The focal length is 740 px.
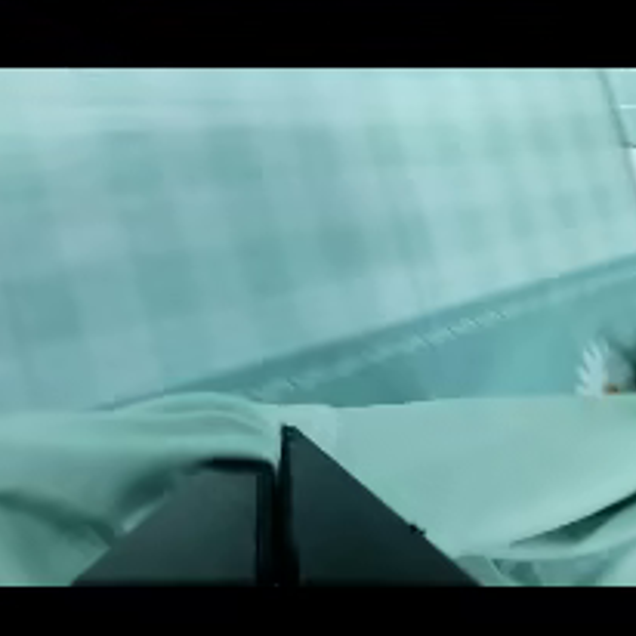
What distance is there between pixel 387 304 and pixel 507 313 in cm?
14.2

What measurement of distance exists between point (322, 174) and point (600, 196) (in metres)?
0.361

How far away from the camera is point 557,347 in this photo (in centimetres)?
68.0

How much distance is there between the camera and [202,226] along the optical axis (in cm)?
47.5

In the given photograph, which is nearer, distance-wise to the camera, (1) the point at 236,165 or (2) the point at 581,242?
(1) the point at 236,165

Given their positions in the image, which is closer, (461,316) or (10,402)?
(10,402)

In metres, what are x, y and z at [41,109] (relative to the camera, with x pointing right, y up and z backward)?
(-0.157, 0.119, -0.420)

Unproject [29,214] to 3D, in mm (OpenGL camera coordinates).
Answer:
(-159, 57, -404)

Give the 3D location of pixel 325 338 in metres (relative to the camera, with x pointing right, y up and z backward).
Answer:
(0.005, -0.014, -0.512)

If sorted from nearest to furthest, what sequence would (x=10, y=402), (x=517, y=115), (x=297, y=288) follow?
(x=10, y=402), (x=297, y=288), (x=517, y=115)

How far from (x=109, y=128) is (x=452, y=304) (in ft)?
0.979

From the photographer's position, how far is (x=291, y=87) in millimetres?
544

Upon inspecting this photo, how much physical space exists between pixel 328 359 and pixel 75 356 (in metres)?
0.176

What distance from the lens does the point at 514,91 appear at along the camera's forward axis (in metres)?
0.710

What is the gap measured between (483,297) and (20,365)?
1.263ft

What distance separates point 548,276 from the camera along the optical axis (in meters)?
0.690

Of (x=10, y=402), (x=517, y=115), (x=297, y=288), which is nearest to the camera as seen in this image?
(x=10, y=402)

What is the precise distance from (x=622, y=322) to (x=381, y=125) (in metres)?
0.340

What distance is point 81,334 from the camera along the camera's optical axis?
1.336 feet

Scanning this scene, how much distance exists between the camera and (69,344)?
402 millimetres

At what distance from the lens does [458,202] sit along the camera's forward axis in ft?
2.066

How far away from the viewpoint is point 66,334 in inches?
15.82

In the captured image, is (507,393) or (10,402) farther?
(507,393)
